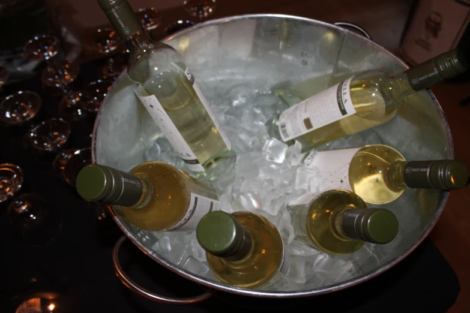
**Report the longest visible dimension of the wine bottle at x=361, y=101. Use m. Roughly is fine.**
0.25

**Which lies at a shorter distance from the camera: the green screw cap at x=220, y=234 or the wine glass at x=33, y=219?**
green screw cap

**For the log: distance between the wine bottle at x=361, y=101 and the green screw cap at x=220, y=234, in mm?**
279

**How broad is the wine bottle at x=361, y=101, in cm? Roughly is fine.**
6

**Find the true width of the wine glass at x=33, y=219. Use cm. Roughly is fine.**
9

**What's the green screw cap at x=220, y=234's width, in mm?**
35

